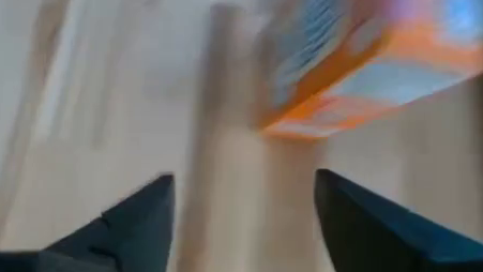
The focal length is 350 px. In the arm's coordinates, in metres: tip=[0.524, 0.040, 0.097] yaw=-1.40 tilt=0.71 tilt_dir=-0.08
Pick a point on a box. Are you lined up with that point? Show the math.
Box: pixel (382, 32)
Where the gripper would land if it went straight down: (198, 209)
Error right in the image ≈ 0.039 m
Error up in the image ≈ 0.046 m
Image right, in the arm's axes = (cos(yaw), sin(yaw)) = (cos(-1.40), sin(-1.40)) = (0.170, -0.985)
Image up, in the arm's axes = (-sin(yaw), cos(yaw)) = (0.985, 0.170)
Move = error right · image right + error up · image up = 0.039 · (0.170, -0.985) + 0.046 · (0.985, 0.170) = (0.052, -0.031) m
Goal = tip + move = (0.524, 0.040) + (0.052, -0.031) = (0.576, 0.009) m
Length of the move = √(0.052² + (-0.031)²) = 0.061 m
Lined up (within 0.02 m)? 0.061 ≥ 0.02, so no
